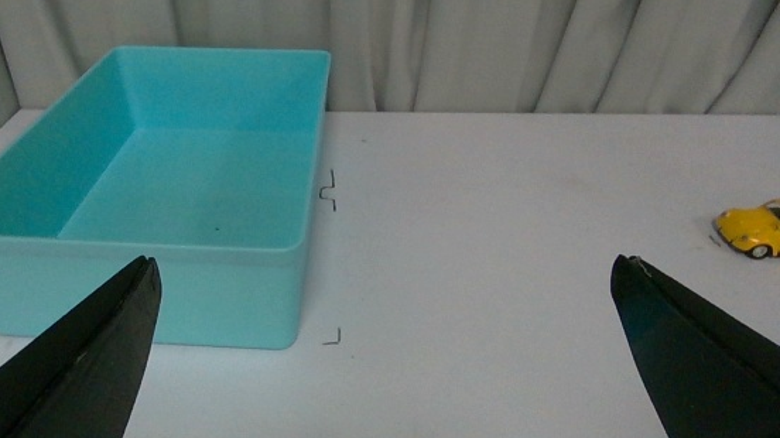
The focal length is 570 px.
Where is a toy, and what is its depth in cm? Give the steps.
Pixel: (752, 229)
Edge pixels: (746, 208), (746, 255)
Apparent span = 255 - 208 = 47 px
Physical span ≈ 4.2 cm
Distance from the camera = focal length * physical span / apparent span = 570 * 4.2 / 47 = 50.9 cm
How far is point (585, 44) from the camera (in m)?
0.598
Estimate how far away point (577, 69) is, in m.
0.615
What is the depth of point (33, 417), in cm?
6.4
